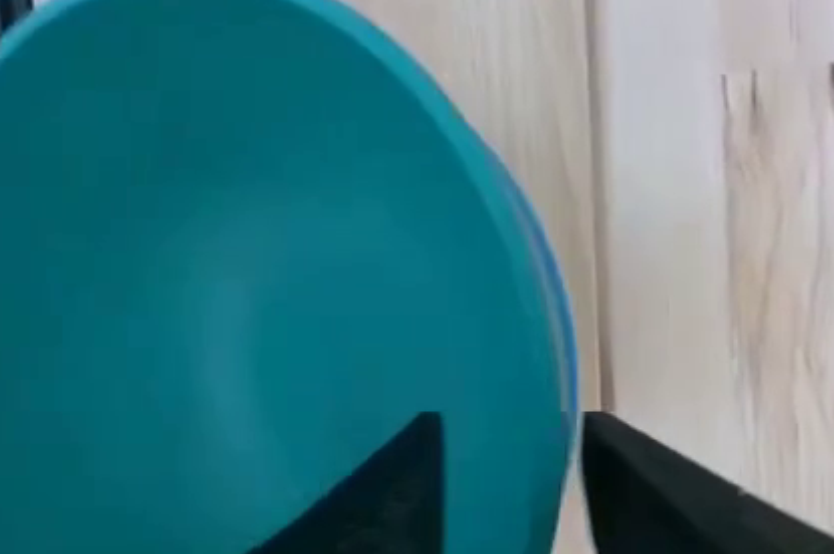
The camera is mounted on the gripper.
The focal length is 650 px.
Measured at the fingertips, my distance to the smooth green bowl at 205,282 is 10.6 centimetres.
